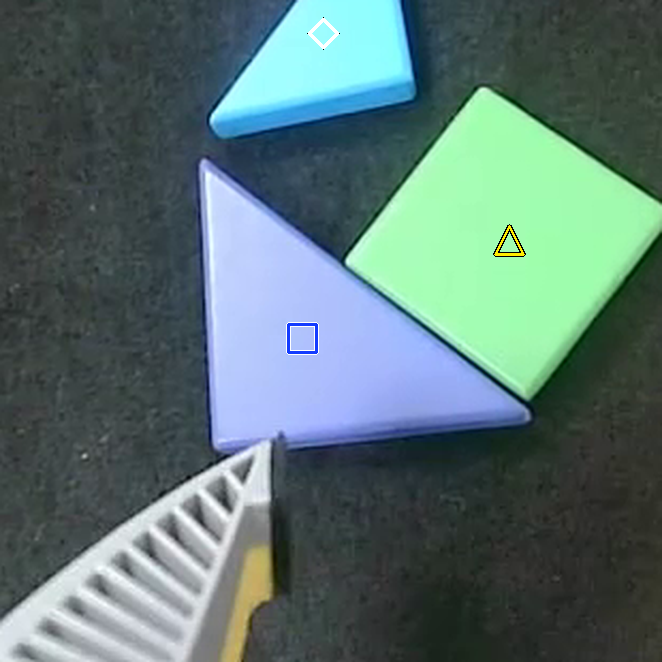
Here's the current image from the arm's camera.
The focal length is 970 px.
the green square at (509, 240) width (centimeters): 3.4
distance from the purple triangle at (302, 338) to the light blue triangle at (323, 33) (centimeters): 5.0
